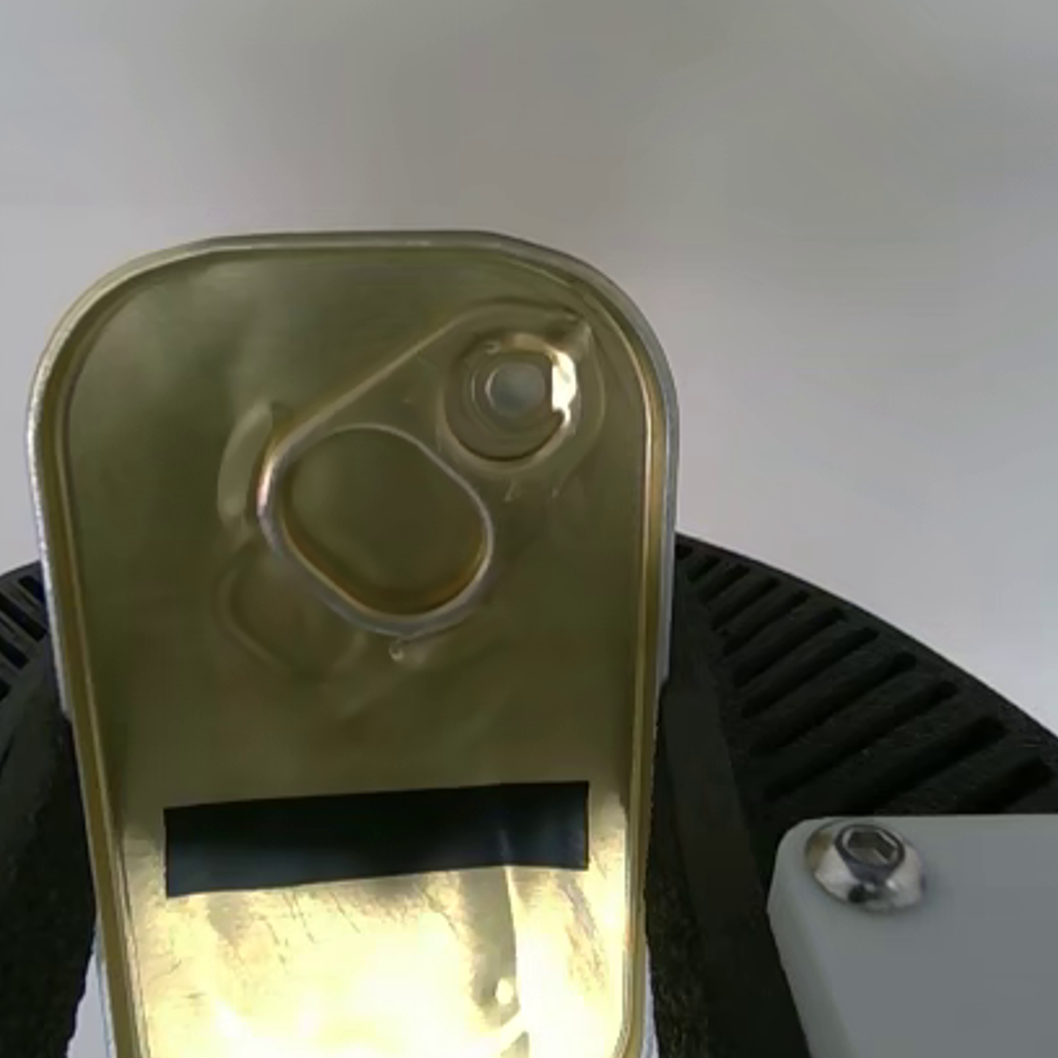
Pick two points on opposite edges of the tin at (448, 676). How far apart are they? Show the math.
True size ≈ 5.3 cm
Edge pixels: (58, 676), (665, 676)
Size in pixels = 665 - 58 = 607 px
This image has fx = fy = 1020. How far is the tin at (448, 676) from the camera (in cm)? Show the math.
Depth = focal length * true size / size in pixels = 1020 * 5.3 / 607 = 8.9 cm
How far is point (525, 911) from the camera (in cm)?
9.3
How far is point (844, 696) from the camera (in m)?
0.086
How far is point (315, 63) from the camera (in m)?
0.218
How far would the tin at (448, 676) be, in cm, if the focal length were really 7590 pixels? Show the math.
Depth = focal length * true size / size in pixels = 7590 * 5.3 / 607 = 66.3 cm
